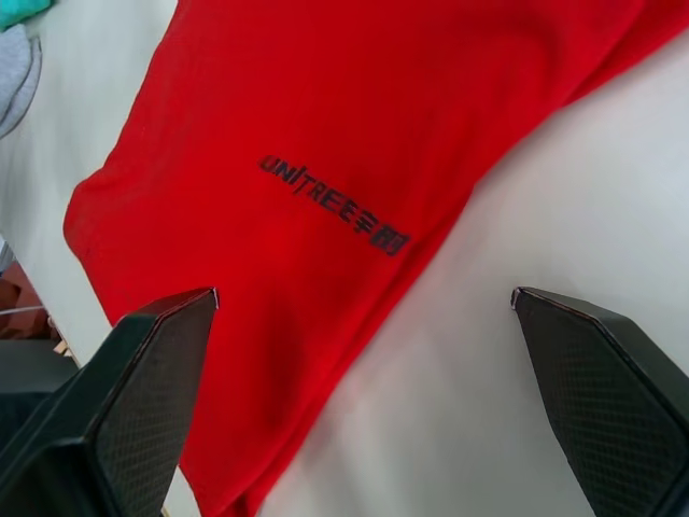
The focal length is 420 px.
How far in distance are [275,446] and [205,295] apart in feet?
0.195

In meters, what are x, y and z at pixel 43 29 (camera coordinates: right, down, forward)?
(-0.271, -0.202, 0.375)

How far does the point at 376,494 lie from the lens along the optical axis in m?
0.116

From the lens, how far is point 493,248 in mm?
107

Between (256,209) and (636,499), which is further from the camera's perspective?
(256,209)

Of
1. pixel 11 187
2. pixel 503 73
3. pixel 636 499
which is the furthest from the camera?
pixel 11 187

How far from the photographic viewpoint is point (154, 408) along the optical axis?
0.222 ft

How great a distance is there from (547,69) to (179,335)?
9.9cm

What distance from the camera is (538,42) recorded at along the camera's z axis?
0.321ft

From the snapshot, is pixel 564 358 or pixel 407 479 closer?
pixel 564 358

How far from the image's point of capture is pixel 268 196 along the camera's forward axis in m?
0.137

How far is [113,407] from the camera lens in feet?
0.186

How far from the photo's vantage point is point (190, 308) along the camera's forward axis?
85mm

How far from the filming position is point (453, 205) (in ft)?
0.364

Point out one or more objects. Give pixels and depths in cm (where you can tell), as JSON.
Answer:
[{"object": "pale table", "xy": [506, 357], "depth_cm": 10.2}, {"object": "red t-shirt", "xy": [324, 141]}]

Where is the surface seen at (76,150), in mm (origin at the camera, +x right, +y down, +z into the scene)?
(-189, -74, 294)

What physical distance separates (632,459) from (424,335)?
0.057 meters

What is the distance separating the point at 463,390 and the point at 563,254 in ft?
0.135
